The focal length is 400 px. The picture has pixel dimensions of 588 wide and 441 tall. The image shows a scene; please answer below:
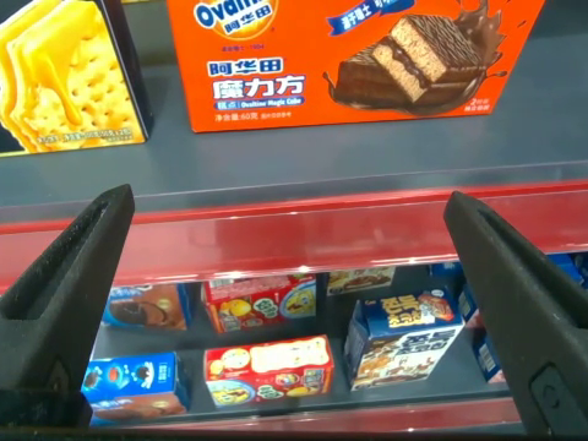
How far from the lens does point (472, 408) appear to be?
0.509 m

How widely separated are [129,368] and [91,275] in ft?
1.257

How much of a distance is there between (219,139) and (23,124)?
101 millimetres

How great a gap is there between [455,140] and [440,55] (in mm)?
45

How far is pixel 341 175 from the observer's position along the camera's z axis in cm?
20.5

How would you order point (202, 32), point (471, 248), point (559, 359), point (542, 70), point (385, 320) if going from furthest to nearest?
point (385, 320) > point (542, 70) > point (202, 32) > point (471, 248) > point (559, 359)

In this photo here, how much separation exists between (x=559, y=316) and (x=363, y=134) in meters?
0.156

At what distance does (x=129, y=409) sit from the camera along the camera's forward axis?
42.4cm

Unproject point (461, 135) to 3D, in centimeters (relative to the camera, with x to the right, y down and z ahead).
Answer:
(9.1, -4.7, 23.1)

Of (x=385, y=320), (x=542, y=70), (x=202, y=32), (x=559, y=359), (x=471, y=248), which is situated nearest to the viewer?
(x=559, y=359)

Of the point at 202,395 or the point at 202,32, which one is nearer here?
the point at 202,32

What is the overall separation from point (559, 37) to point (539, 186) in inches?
5.82

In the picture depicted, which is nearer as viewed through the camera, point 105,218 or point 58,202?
point 105,218

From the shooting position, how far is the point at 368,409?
49.0 centimetres

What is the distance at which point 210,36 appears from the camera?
184 mm

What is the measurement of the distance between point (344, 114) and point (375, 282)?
13.84 inches

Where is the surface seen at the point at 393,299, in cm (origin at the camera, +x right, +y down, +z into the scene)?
(10.2, 8.2, 42.7)

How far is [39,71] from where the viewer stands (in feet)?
0.583

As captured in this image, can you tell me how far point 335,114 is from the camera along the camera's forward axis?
0.228 m

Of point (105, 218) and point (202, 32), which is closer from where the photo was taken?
point (105, 218)

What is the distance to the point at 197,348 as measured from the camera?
0.515m

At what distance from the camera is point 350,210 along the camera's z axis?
19.7 cm

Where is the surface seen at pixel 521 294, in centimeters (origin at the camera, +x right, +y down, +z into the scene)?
(5.1, 1.7, 9.6)
